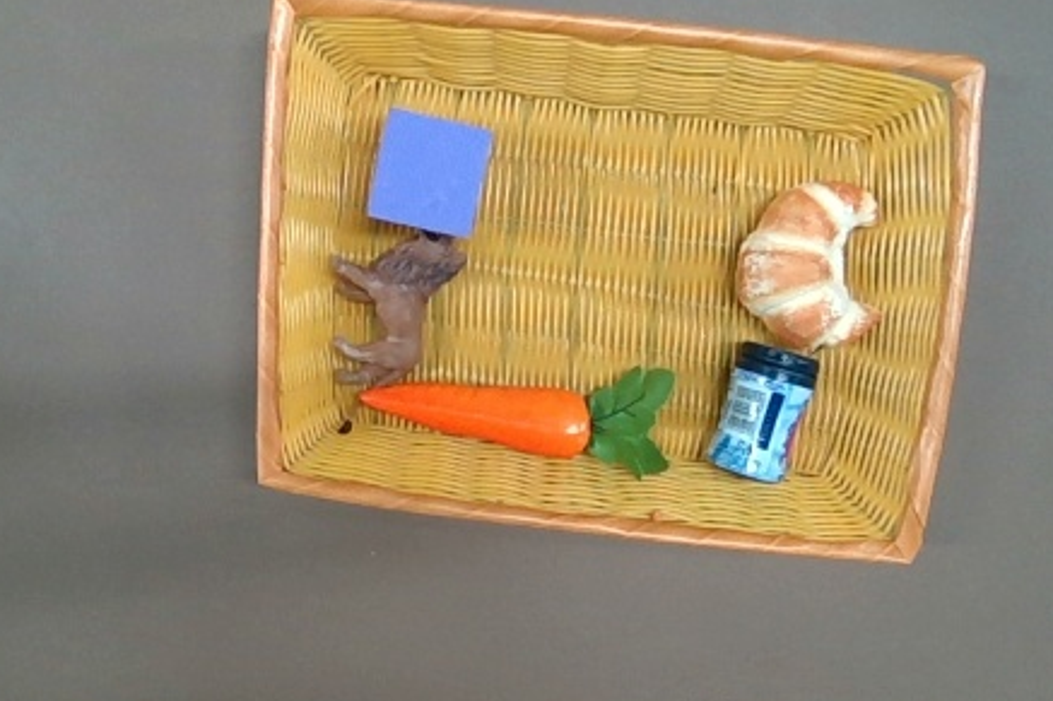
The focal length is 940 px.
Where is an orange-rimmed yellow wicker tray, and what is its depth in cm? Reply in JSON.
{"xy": [299, 261], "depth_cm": 54.8}
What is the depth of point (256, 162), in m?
0.586
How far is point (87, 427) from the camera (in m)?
0.612
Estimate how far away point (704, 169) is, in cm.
57.2
